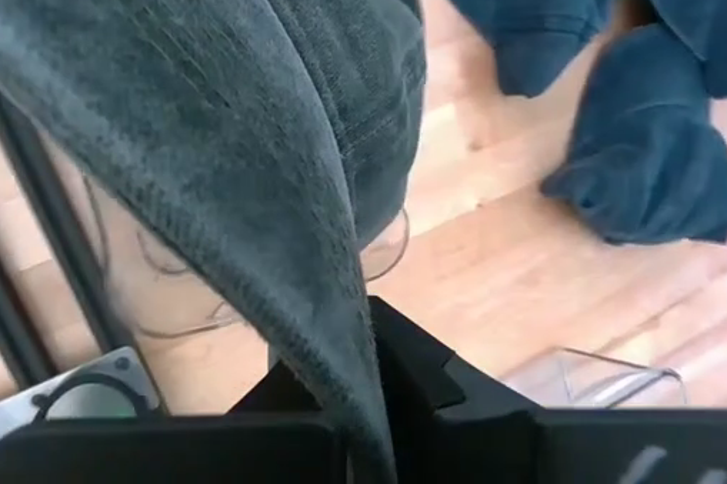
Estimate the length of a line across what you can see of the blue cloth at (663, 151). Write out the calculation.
Real size ~ 17.0 cm
Opposite edges: (623, 241), (700, 69)
Size in pixels = sqrt((700 - 623)**2 + (241 - 69)**2) = 188 px
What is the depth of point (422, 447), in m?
0.061
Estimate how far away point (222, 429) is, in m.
0.035
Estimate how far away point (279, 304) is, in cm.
6.4
